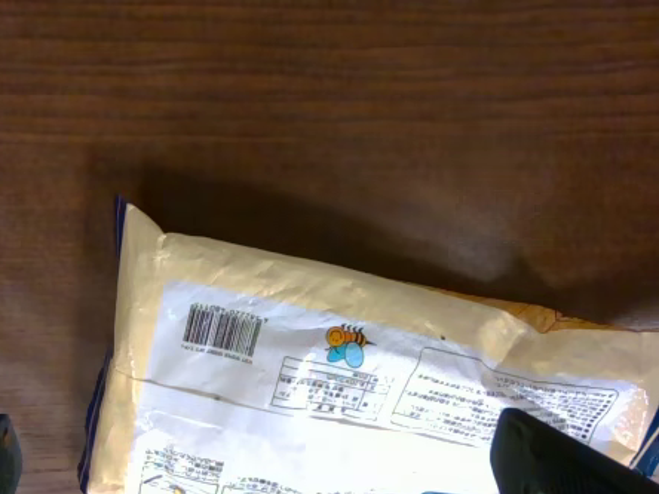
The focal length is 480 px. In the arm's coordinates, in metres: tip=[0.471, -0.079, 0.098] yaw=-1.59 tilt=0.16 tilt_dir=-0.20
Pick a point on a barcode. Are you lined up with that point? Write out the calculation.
Barcode: at (223, 328)
Going straight down, the gripper lands at: (251, 306)
Offset right in the image ≈ -0.010 m
Offset up in the image ≈ -0.008 m
Image right, in the arm's axes = (cos(yaw), sin(yaw)) = (cos(-1.59), sin(-1.59)) = (-0.019, -1.000)
Image up, in the arm's axes = (-sin(yaw), cos(yaw)) = (1.000, -0.019)
Move = offset right · image right + offset up · image up = -0.010 · (-0.019, -1.000) + (-0.008) · (1.000, -0.019) = (-0.008, 0.010) m
New position = tip + move = (0.471, -0.079) + (-0.008, 0.010) = (0.463, -0.069) m
Length of the move = √((-0.008)² + 0.010²) = 0.013 m
Lined up (within 0.02 m)? 0.013 < 0.02, so yes
